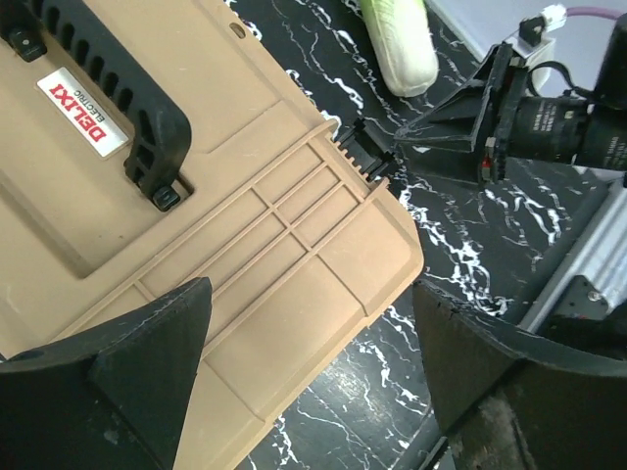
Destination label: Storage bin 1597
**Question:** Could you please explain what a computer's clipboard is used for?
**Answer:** A clipboard temporarily holds copied or cut data so that it can be pasted somewhere else.

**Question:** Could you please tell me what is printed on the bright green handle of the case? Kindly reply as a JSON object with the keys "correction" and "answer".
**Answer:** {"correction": "The handle is black, not bright green.", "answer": "No printing is visible on the handle itself."}

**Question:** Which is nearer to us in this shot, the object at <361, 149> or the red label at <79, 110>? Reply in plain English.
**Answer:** The red label is closer to the camera.

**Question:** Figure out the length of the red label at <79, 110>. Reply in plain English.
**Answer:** 60 mm end to end.

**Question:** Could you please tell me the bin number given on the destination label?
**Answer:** The destination label gives bin number 1597.

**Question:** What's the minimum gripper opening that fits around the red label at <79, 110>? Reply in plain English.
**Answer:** 19 mm

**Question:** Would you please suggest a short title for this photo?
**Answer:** Robot Grippers Around a Plastic Case

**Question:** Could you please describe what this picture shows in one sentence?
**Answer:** A tan plastic case with a black handle rests on a dark, white-veined surface, with black gripper parts at the bottom edge and another black robotic-looking device at the upper right.

